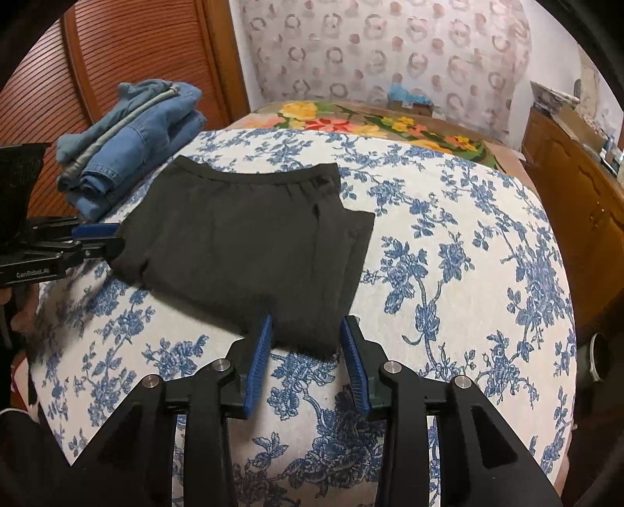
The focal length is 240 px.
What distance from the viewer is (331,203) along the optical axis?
0.183 m

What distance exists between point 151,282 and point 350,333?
15.0 centimetres

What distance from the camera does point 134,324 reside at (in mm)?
148

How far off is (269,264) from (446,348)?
12.0 cm

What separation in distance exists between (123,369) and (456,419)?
19.6cm

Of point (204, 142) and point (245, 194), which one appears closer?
point (245, 194)

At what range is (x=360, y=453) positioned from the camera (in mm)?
89

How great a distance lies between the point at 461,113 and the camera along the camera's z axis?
1303 mm

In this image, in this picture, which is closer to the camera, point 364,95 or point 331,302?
point 331,302

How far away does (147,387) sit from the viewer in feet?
0.201

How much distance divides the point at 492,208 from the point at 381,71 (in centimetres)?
185.2

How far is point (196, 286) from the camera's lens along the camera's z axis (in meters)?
0.145

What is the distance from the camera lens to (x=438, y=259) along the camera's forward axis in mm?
156

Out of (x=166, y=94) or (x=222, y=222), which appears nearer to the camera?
(x=222, y=222)

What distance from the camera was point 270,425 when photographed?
0.341 feet

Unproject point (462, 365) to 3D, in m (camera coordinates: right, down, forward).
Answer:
(0.092, 0.062, 0.108)

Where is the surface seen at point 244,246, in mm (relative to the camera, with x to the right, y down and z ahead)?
(-40, -8, 159)

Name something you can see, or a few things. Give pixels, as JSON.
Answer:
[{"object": "wooden dresser", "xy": [577, 187]}, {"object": "wooden slatted door", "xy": [116, 58]}]
